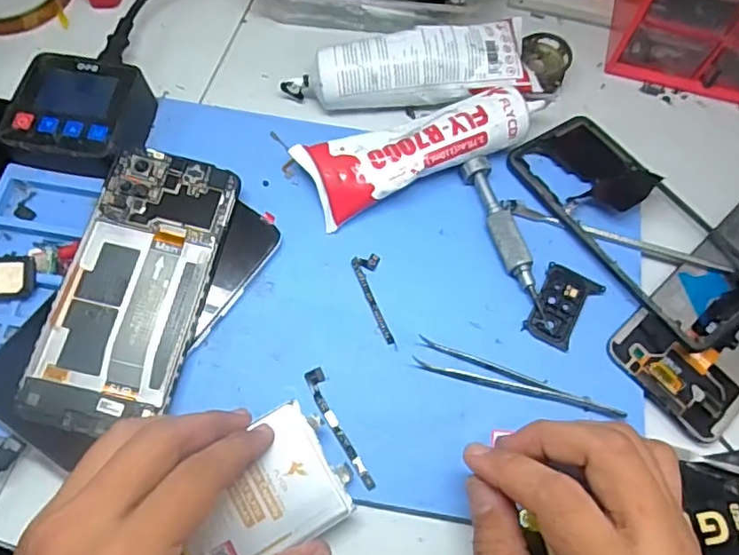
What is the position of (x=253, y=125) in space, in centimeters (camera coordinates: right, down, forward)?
(-7.5, -9.8, 37.8)

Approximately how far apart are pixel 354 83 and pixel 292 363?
17.9 cm

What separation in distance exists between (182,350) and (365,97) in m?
0.194

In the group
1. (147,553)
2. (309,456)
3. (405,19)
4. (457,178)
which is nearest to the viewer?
(147,553)

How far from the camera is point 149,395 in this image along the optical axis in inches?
11.65

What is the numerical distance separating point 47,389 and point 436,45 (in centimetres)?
29.5

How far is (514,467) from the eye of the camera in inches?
9.43

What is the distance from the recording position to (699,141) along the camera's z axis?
390 millimetres

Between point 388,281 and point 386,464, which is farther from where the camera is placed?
point 388,281

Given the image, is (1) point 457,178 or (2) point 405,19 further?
(2) point 405,19

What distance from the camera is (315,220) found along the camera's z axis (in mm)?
350

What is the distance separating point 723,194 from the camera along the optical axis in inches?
14.62

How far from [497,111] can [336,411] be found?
0.198 m

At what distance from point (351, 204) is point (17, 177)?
0.660ft

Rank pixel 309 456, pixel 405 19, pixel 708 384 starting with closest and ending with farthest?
pixel 309 456
pixel 708 384
pixel 405 19

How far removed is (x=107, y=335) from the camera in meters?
0.303

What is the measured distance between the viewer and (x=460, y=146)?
0.344 meters

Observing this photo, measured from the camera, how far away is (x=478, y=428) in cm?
30.4

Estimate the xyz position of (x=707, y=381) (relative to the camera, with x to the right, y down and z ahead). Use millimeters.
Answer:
(185, 57, 319)

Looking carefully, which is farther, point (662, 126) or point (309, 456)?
point (662, 126)

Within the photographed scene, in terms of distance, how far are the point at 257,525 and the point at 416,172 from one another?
0.204 meters

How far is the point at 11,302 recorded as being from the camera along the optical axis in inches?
12.64

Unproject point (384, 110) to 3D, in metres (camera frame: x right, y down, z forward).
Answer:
(0.010, -0.113, 0.397)
